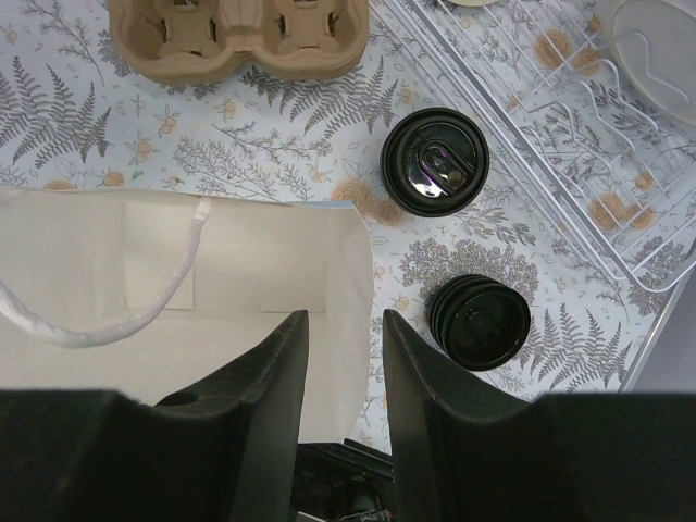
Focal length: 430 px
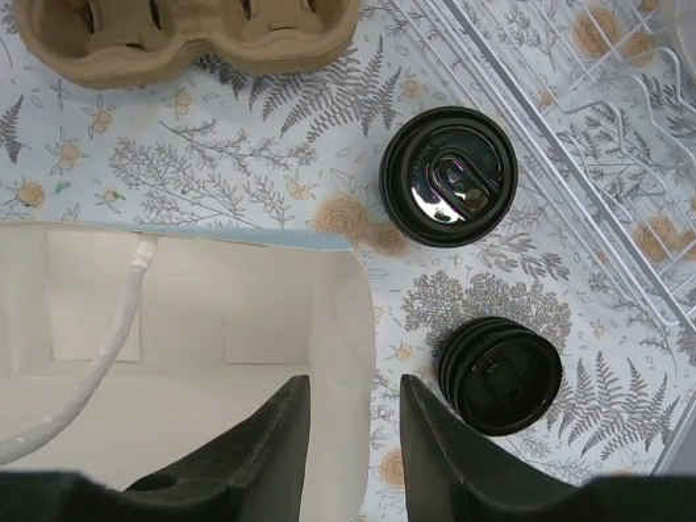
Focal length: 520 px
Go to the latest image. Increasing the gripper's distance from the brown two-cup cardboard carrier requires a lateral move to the right.
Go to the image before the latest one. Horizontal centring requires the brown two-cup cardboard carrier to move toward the right.
